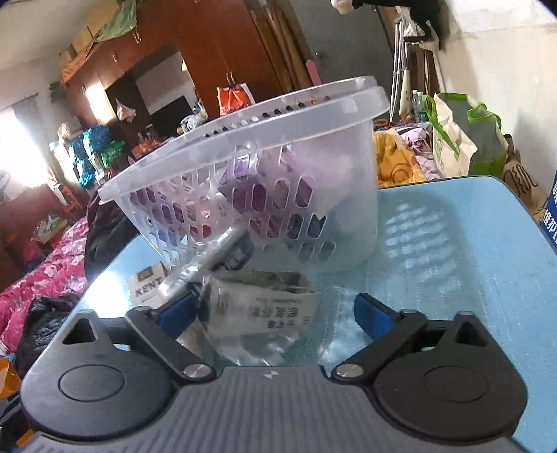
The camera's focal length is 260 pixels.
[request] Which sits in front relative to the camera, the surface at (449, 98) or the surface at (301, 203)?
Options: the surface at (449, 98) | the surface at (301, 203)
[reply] the surface at (301, 203)
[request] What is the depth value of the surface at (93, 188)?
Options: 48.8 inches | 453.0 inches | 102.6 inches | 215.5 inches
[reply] 102.6 inches
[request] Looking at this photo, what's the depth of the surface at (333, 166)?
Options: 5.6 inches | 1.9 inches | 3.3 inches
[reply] 5.6 inches
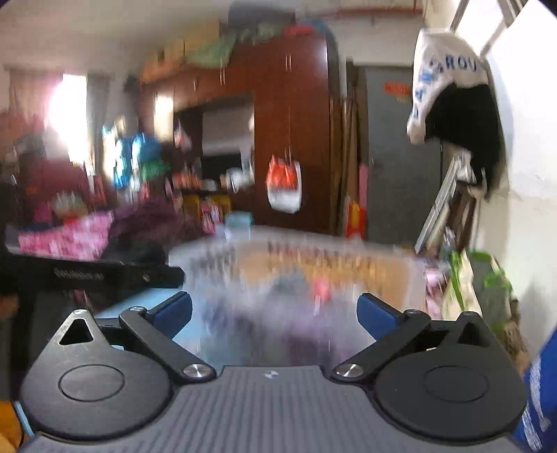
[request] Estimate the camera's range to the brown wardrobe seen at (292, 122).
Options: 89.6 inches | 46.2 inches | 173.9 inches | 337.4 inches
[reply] 89.6 inches
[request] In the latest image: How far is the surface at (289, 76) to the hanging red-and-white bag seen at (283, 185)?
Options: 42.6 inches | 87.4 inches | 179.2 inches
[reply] 42.6 inches
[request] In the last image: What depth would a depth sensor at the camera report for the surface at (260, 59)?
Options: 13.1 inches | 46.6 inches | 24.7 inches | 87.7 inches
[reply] 87.7 inches
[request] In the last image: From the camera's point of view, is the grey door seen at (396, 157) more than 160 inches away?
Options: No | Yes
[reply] No
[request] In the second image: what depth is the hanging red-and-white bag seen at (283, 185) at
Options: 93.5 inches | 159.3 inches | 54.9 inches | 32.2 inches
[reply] 93.5 inches
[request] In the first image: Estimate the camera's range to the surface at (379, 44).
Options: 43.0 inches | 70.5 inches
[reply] 70.5 inches
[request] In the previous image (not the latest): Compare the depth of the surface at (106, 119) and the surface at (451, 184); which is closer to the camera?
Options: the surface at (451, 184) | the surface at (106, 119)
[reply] the surface at (451, 184)
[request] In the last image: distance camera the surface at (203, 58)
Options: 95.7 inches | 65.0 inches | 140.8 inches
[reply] 95.7 inches
